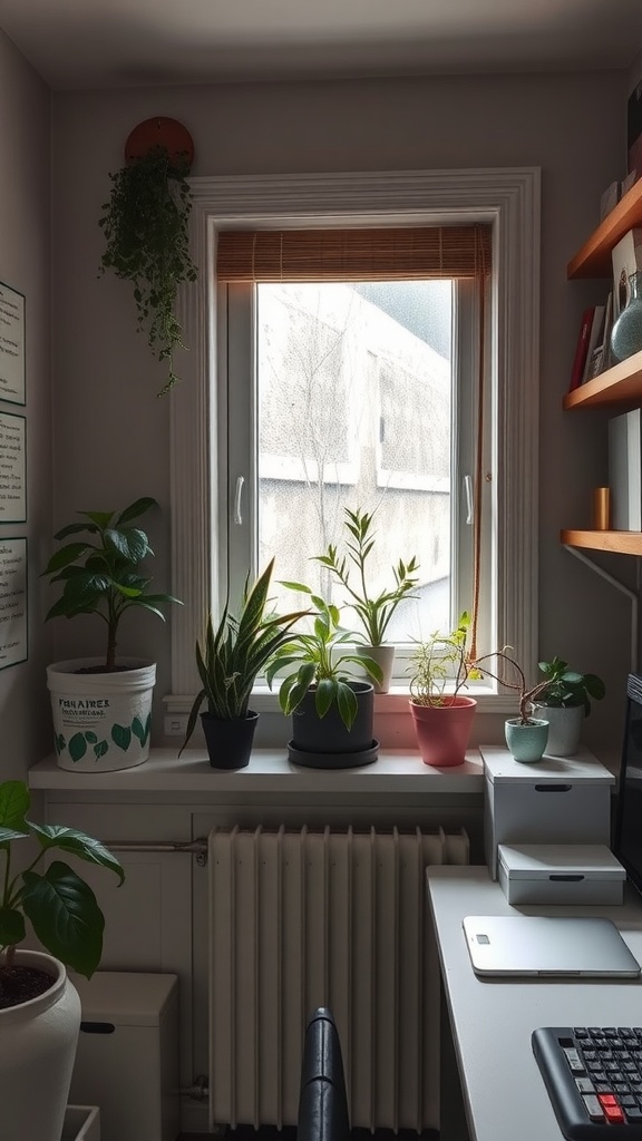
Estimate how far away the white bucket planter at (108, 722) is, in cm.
220.5
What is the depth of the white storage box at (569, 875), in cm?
188.0
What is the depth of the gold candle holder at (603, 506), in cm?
210.4
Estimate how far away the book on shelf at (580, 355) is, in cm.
219.7
